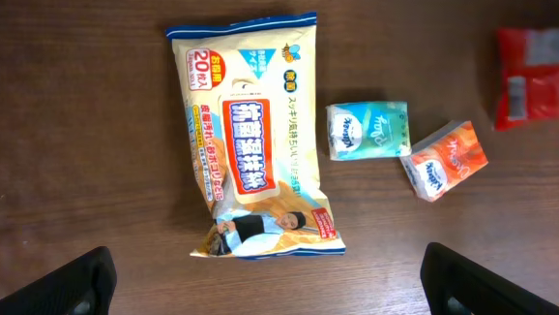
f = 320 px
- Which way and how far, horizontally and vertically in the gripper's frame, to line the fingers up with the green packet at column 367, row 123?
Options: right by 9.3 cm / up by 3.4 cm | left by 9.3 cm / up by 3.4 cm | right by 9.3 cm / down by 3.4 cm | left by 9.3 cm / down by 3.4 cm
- right by 9.3 cm / down by 3.4 cm
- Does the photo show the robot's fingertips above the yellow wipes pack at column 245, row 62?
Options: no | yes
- no
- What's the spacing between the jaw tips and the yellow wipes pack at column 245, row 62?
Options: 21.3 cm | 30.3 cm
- 21.3 cm
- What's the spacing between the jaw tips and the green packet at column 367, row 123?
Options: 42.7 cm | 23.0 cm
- 23.0 cm
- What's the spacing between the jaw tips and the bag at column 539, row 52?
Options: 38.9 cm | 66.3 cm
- 38.9 cm
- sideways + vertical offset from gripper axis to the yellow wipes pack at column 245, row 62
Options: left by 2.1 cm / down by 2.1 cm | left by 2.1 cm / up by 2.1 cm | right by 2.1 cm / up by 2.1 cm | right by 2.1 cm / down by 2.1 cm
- left by 2.1 cm / up by 2.1 cm
